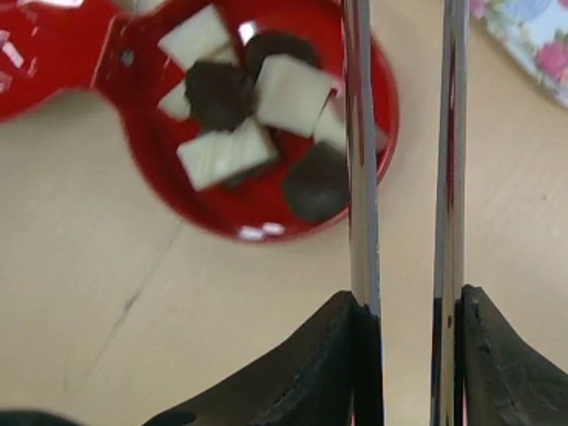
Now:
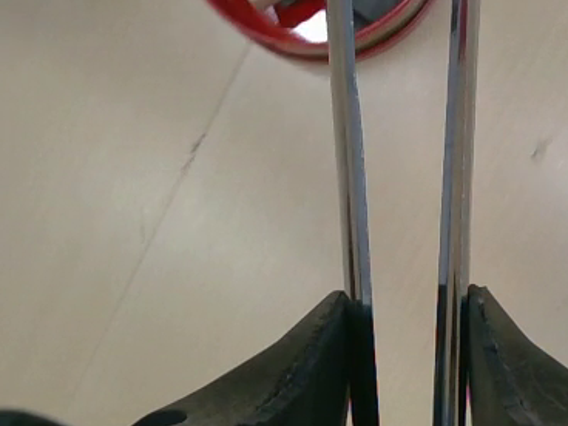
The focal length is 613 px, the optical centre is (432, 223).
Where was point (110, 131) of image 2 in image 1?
[35, 284]
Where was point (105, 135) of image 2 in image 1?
[30, 286]
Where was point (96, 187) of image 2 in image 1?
[16, 338]
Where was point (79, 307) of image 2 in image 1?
out of view
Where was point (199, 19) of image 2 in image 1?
[139, 180]
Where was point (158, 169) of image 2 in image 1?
[86, 323]
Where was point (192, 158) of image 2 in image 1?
[123, 315]
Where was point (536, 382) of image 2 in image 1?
on the gripper
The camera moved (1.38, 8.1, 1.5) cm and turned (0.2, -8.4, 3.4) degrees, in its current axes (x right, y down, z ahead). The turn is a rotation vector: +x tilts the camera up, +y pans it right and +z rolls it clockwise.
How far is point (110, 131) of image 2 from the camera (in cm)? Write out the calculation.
Match in image 1: (35, 284)
Lens distortion: small
Corrected for the turn = (35, 284) rotated by (-0.2, 8.4, -3.4) degrees = (156, 300)
Parallax in y = 300 - 131 = 169 px
Pixels from centre = 300 - 223 = 77 px
Depth = (focal length * move down - pixels from centre * move ahead) / parallax = (613 * 8.1 - 77 * 1.5) / 169 = (4965.3 - 115.5) / 169 = 4849.8 / 169 = 28.7 cm
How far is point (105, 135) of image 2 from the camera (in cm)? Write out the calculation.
Match in image 1: (30, 286)
Lens distortion: too large to triangulate
Estimated depth: about 28.3 cm
